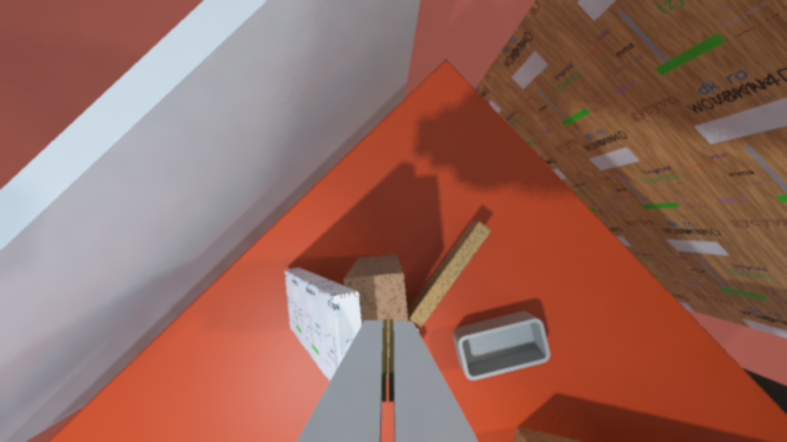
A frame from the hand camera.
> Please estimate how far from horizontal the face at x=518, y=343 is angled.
0 deg
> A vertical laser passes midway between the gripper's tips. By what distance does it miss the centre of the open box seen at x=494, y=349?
11.5 centimeters
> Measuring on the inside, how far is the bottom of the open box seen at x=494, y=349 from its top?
2.1 centimeters
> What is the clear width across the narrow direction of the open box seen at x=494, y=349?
3.1 centimeters
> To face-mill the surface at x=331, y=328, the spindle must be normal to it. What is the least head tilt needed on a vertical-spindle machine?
64 deg
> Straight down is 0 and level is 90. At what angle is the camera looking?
2 deg
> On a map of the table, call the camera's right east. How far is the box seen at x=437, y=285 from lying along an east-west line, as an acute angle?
54 deg
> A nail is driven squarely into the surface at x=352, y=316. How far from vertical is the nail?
25 deg
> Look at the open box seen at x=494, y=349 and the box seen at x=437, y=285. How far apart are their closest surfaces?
3.2 centimeters
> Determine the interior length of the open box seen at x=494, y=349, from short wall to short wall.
6.7 centimeters
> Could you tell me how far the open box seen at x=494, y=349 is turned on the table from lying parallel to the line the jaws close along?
14 deg
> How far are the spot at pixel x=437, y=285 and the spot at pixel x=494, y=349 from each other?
8.6 centimeters
